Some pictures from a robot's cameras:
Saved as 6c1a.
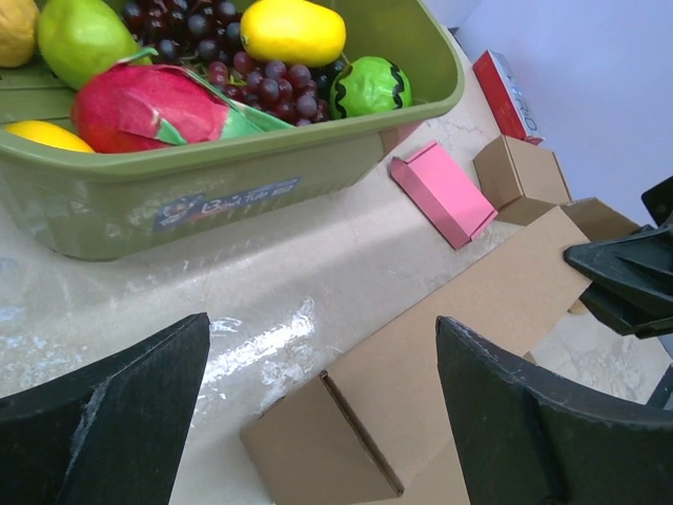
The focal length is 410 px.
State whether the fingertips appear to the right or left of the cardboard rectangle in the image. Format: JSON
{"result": "left"}
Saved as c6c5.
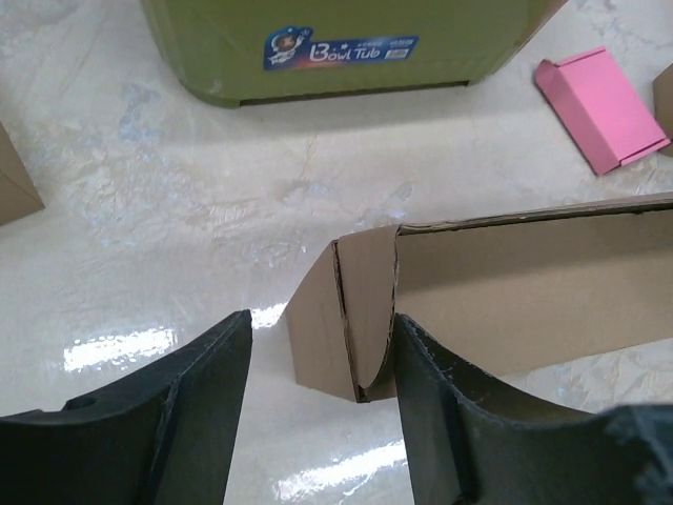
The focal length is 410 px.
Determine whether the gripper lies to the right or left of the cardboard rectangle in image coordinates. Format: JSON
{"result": "left"}
